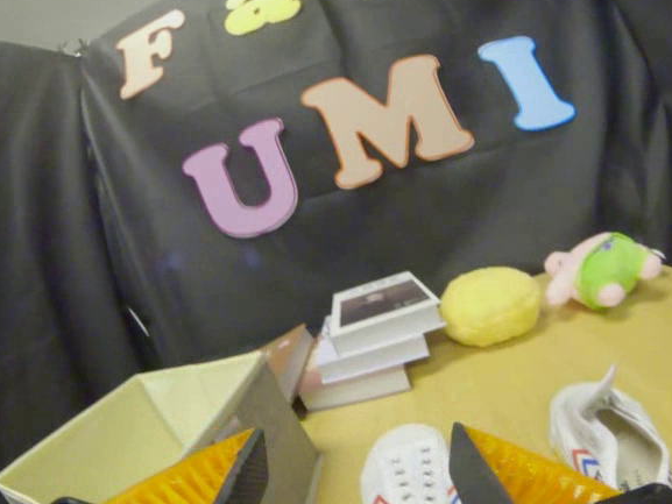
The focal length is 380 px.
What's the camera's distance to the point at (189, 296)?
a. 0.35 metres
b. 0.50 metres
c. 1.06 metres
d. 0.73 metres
c.
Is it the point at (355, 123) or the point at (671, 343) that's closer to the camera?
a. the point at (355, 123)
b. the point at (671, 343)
b.
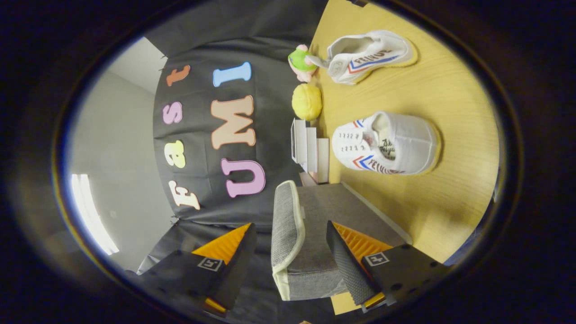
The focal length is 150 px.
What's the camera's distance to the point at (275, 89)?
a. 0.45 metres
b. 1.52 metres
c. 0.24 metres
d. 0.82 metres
d.
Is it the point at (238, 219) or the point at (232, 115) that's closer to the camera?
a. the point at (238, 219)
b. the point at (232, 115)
b.
